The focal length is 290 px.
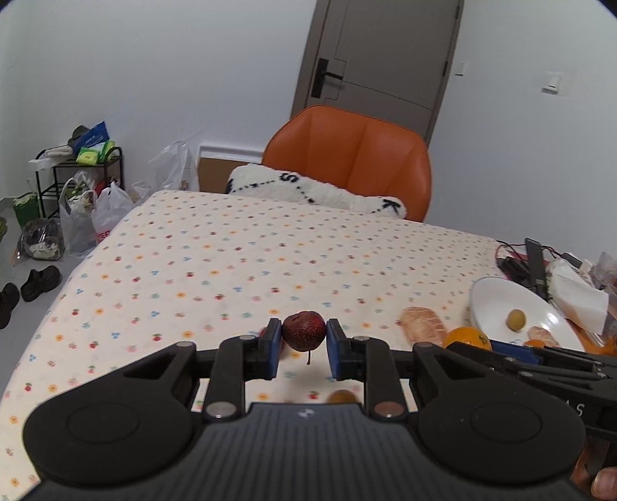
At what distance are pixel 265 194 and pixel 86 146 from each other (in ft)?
4.488

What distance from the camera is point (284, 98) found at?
139.7 cm

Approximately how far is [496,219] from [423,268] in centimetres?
99.1

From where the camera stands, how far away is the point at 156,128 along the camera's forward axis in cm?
137.4

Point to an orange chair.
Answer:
[355,154]

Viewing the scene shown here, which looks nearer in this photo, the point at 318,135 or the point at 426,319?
the point at 426,319

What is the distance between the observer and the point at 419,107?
1474mm

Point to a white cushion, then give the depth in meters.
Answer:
(316, 189), 0.717 meters

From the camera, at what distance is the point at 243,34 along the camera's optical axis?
1156 mm

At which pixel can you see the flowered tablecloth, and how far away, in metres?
[231, 270], 0.292 metres

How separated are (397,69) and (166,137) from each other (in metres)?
1.395

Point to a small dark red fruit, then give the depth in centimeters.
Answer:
(304, 328), 15.0 centimeters

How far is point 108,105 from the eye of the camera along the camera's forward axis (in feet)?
3.996

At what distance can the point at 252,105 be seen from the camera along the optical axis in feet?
4.591

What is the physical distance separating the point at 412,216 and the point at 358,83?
1.110m

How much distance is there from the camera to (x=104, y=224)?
3.662 feet

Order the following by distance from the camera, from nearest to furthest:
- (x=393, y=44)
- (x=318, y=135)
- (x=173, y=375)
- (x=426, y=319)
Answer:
(x=173, y=375) < (x=426, y=319) < (x=318, y=135) < (x=393, y=44)

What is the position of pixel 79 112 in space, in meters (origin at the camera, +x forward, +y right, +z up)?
(1.188, -1.412, 0.905)

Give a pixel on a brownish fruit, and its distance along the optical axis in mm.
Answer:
(341, 396), 174 mm

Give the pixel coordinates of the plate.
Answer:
(498, 301)

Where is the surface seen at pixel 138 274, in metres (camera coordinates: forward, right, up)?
(0.253, -0.168, -0.017)

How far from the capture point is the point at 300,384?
198 millimetres

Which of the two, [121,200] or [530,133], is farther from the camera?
[121,200]
